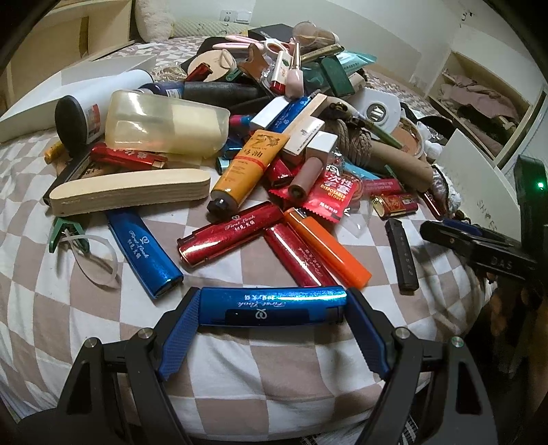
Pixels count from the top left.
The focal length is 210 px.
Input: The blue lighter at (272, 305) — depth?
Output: I'd say 4.0 in.
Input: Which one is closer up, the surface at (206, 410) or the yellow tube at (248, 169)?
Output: Should be the surface at (206, 410).
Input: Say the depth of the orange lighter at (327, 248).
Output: About 5.7 in.
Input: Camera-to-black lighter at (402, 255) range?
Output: Roughly 6.3 in from the viewpoint.
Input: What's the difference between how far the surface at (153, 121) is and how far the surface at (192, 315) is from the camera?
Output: 1.8 in more distance.
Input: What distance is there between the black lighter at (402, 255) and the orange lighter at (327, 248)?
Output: That's roughly 3.1 in.
